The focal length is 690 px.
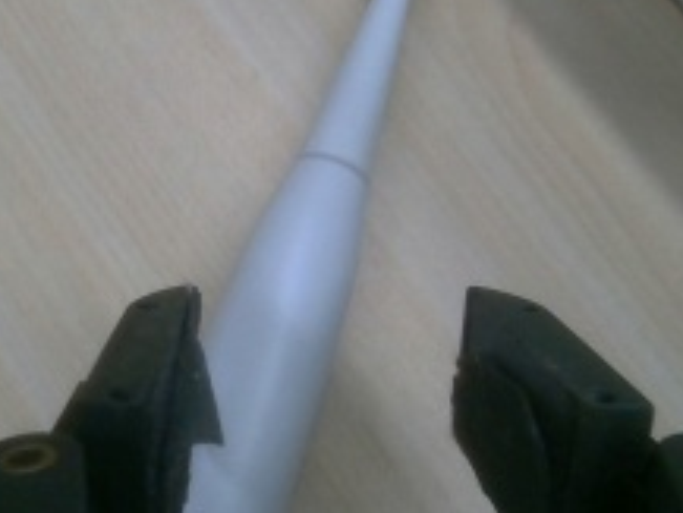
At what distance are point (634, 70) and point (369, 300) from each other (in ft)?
0.280

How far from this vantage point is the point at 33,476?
59 millimetres

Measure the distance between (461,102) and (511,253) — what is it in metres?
0.037

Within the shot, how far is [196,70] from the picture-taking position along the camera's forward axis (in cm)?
15.7

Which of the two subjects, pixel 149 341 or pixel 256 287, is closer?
pixel 149 341

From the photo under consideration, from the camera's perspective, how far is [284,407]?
0.404 feet

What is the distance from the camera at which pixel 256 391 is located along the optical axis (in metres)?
0.119

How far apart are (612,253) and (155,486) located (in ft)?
0.401

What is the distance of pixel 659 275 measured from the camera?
0.159m

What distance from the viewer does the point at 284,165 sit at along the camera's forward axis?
154 millimetres

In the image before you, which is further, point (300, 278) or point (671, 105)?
point (671, 105)

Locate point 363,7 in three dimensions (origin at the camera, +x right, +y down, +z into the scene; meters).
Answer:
(0.005, -0.059, 0.167)

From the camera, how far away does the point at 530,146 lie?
163mm

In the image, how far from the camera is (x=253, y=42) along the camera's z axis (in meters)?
0.161

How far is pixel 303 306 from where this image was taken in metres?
0.136

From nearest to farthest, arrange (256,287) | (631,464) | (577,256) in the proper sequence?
(631,464), (256,287), (577,256)

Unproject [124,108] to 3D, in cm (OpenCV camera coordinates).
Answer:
(-4.9, -3.3, 15.2)

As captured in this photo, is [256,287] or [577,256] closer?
[256,287]

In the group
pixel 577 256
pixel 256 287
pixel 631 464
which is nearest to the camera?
pixel 631 464

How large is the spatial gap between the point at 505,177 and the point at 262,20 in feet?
0.219

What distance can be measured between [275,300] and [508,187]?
6.1 cm

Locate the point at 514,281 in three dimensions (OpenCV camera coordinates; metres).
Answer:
(0.037, 0.006, 0.154)

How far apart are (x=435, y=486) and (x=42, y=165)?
0.357 ft
